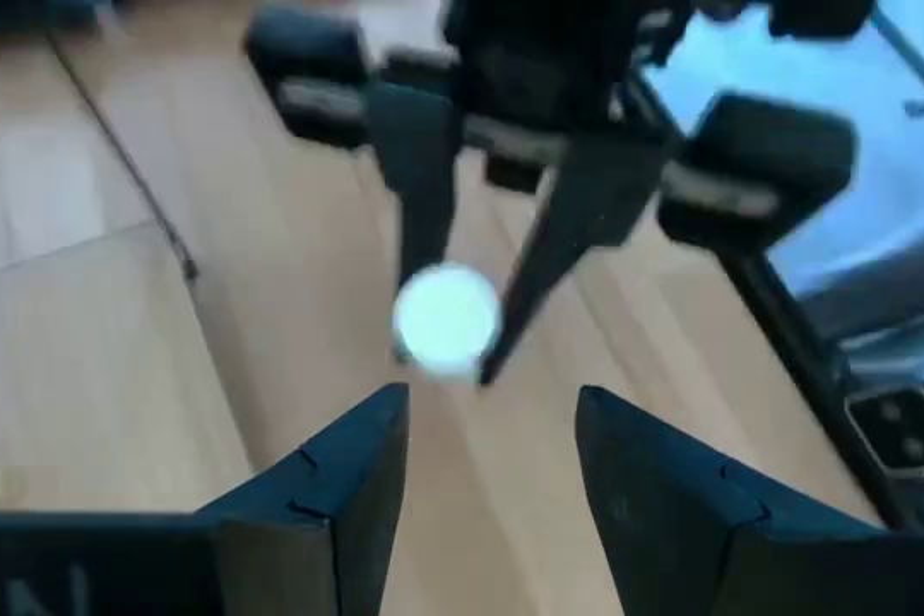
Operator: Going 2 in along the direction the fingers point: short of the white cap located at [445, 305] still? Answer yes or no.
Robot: no
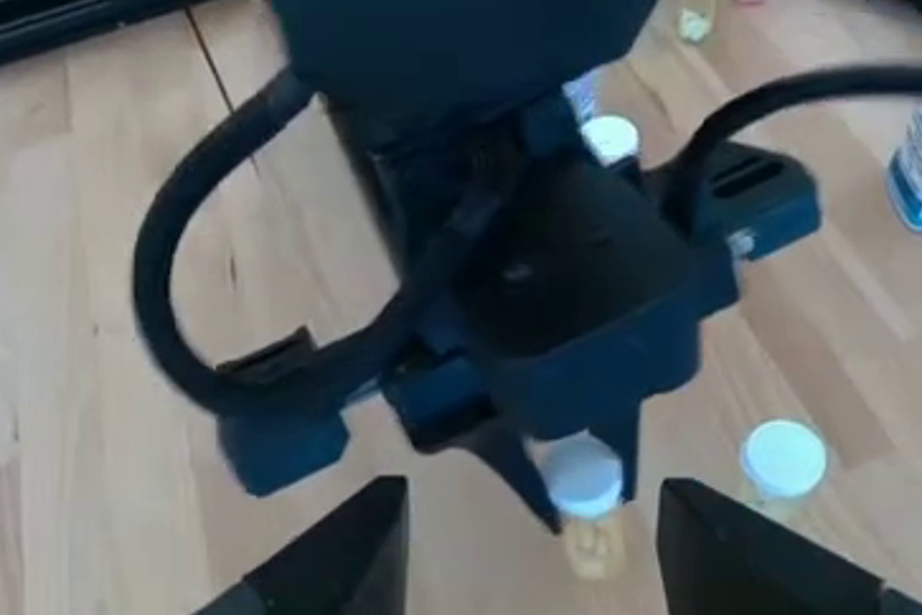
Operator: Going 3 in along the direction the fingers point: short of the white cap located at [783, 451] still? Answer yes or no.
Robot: yes
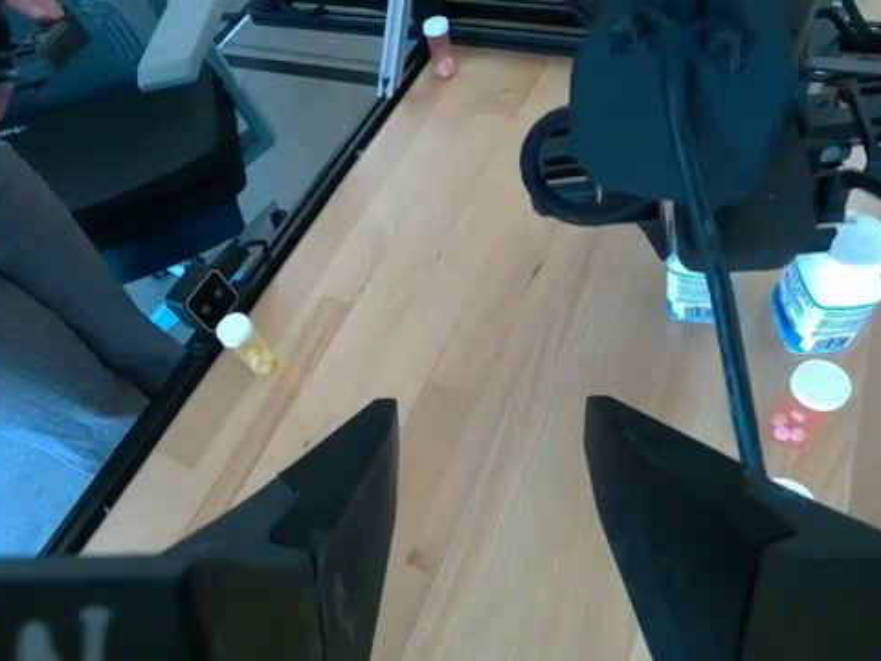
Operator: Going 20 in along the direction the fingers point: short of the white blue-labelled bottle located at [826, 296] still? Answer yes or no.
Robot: no
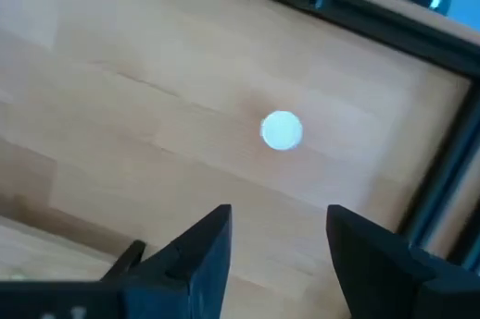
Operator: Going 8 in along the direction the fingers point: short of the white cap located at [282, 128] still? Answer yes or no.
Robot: no
